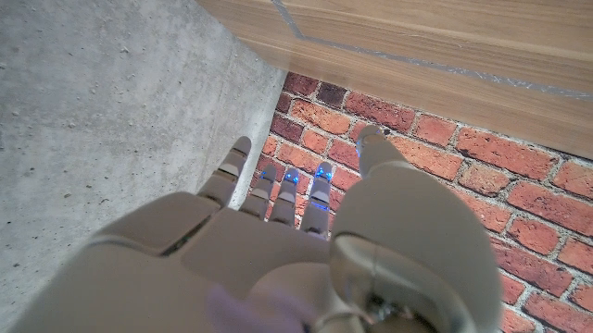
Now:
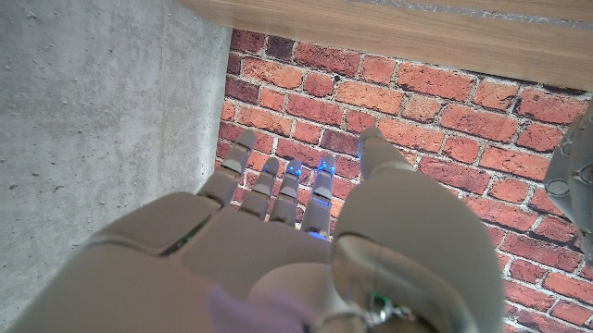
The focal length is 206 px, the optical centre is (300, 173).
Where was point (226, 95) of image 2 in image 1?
[271, 131]
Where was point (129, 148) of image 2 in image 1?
[174, 170]
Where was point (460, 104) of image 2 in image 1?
[534, 183]
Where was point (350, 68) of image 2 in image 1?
[403, 124]
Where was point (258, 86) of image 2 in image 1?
[302, 126]
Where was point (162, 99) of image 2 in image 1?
[213, 128]
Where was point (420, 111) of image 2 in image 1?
[481, 182]
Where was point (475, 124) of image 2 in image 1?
[554, 209]
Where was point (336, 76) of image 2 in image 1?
[386, 129]
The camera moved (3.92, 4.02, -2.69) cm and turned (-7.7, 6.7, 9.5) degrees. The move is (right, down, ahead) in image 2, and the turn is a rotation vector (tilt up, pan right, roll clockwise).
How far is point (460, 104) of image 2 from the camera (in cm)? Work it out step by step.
Same point in image 1: (534, 183)
Lens distortion: small
With the camera's turn undone = (534, 183) rotated by (7.7, -6.7, -9.5) degrees = (484, 123)
Shift in x = 484 - 460 = 24 px
Pixels from centre = 484 - 300 = 184 px
Depth = (focal length * move right - pixels from centre * move ahead) / shift = (206 * 3.92 - 184 * (-2.69)) / 24 = (807.52 - (-494.96)) / 24 = 1302.48 / 24 = 54.3 cm
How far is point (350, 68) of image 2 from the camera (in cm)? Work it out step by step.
Same point in image 1: (403, 124)
Lens distortion: small, but non-square pixels can throw off triangulation
Estimated depth ~ 58.4 cm
